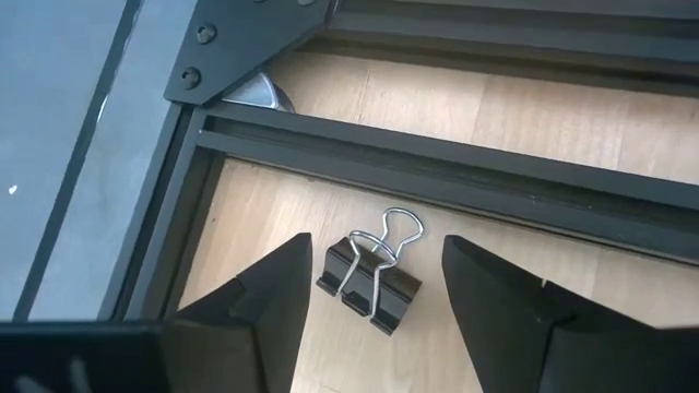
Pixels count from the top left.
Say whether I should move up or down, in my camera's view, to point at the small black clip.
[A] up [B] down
[B] down
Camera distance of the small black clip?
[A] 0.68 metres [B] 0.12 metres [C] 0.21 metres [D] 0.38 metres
[B] 0.12 metres
